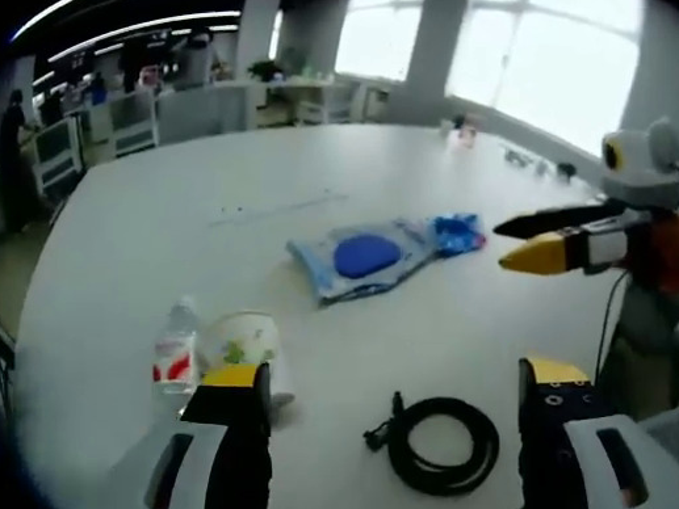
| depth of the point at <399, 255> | 418 mm |
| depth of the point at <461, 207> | 603 mm |
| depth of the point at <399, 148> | 920 mm |
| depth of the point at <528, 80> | 1621 mm |
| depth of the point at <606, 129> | 1200 mm |
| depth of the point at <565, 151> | 1569 mm |
